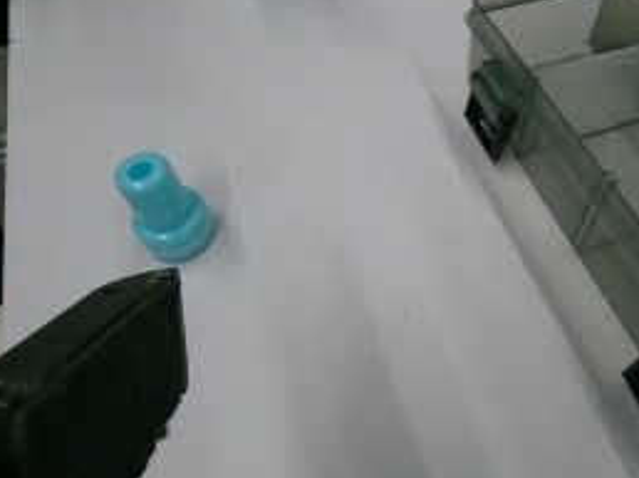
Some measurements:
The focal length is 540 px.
narrower than 0.36 in, the plug?
(a) No
(b) Yes
a
What is the longest measurement of the plug?
(a) 1.0 in
(b) 2.6 in
(c) 1.6 in
c
